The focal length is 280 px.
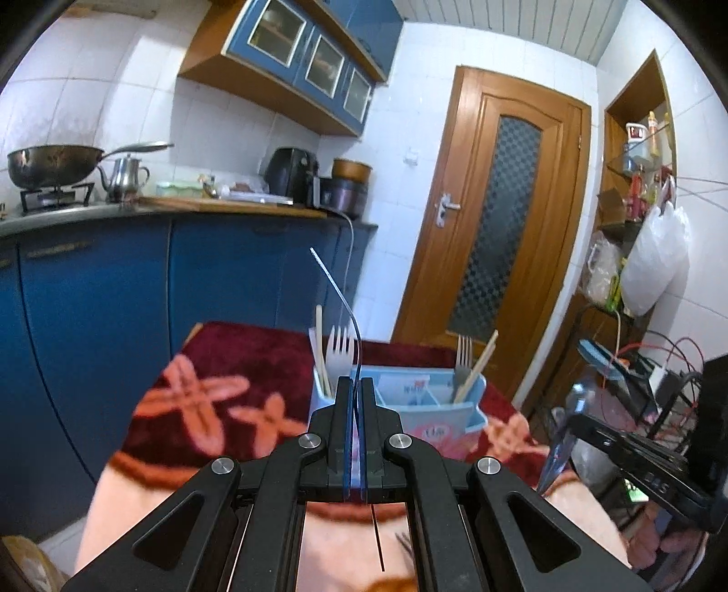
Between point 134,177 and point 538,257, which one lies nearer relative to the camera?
point 134,177

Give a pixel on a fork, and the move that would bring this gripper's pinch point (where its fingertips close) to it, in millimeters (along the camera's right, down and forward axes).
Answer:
[340, 353], offset (-16, 4, 127)

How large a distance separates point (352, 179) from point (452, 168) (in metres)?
0.53

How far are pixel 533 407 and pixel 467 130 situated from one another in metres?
1.34

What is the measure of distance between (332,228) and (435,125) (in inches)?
35.41

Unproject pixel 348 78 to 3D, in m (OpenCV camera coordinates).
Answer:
(-0.049, -1.224, 1.100)

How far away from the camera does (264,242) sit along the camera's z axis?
33.24 inches

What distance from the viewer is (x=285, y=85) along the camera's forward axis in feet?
2.70

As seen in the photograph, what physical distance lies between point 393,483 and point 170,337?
73.9 centimetres

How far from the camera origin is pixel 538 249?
4.091ft

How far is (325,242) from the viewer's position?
1196 millimetres

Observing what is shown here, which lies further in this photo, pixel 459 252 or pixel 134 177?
pixel 459 252

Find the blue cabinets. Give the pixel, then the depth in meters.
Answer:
[137,292], 0.483 meters

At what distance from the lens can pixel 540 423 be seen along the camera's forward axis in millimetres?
580

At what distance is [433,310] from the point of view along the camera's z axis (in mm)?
1509

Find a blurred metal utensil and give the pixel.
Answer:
(562,444)

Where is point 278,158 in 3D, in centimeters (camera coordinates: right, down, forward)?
(-36.0, -69.6, 110.4)

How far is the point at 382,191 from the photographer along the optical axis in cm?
154.2

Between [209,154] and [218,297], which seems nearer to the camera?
[218,297]

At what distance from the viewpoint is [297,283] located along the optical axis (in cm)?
111.0
